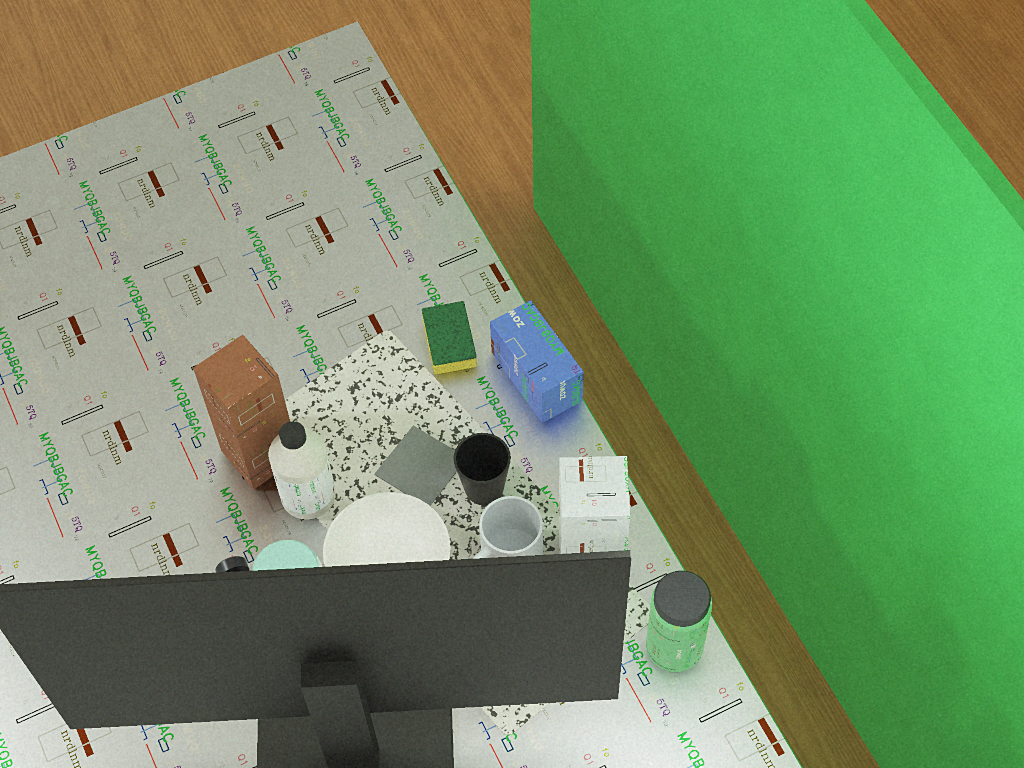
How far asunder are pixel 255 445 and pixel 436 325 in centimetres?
29.8

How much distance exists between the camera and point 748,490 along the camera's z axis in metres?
2.678

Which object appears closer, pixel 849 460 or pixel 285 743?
pixel 285 743

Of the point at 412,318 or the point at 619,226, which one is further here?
the point at 619,226

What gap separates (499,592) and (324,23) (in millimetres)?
1993

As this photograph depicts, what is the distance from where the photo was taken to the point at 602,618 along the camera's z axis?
5.560ft

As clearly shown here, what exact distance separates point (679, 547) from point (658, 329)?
1.150 ft

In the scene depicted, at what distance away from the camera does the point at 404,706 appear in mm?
1875

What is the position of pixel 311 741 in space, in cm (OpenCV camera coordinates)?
(-22.5, 40.1, 199.2)

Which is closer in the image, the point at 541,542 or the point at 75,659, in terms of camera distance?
the point at 75,659

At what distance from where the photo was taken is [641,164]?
2530mm

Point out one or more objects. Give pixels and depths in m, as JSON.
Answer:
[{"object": "box", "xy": [243, 406], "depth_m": 2.006}, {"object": "bottle", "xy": [302, 471], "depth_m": 2.042}]

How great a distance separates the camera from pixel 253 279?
2.319m

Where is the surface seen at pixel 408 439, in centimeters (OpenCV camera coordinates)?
(-12.8, 6.9, 219.0)

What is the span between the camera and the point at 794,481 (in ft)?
8.113

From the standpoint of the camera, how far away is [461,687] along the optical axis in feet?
6.021

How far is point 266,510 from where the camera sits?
2149 millimetres

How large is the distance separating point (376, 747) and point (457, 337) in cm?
54.8
